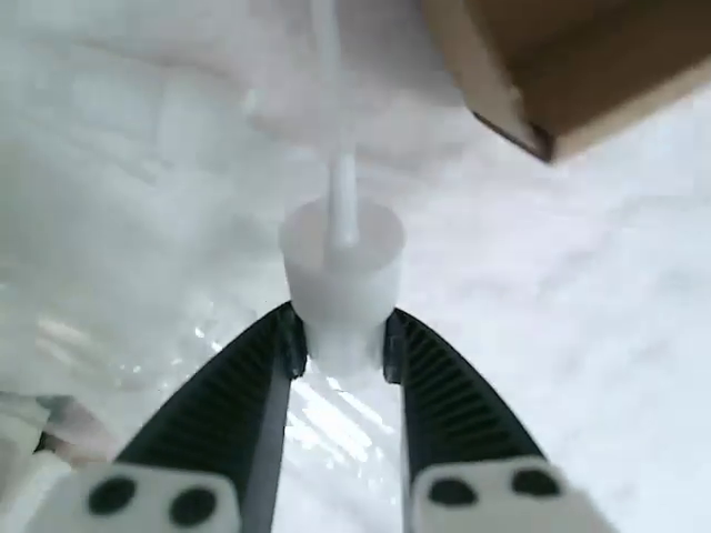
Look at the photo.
Give the depth of the point at (x=689, y=248) relative to the camera.
[A] 17.5 centimetres
[B] 28.0 centimetres
[C] 44.9 centimetres
[D] 72.1 centimetres
Answer: [A]
Report the depth difference of the point at (x=691, y=211) with respect to the point at (x=179, y=502).
[A] 17.9 centimetres
[B] 9.9 centimetres
Answer: [B]
Depth of the point at (x=30, y=449) from the viewer?
[A] 7.4 centimetres
[B] 11.7 centimetres
[C] 29.1 centimetres
[D] 18.5 centimetres
Answer: [D]
Say which is more distant from the camera: the point at (x=577, y=104) or the point at (x=418, y=204).
[A] the point at (x=577, y=104)
[B] the point at (x=418, y=204)
Answer: [B]
From this vantage point, how far off is the point at (x=511, y=490)?
[A] 4.2 centimetres
[B] 7.6 centimetres
Answer: [B]
Can you estimate how far the point at (x=30, y=449) is from the point at (x=179, y=502)?
[A] 15.3 centimetres
[B] 58.3 centimetres
[C] 29.8 centimetres
Answer: [A]
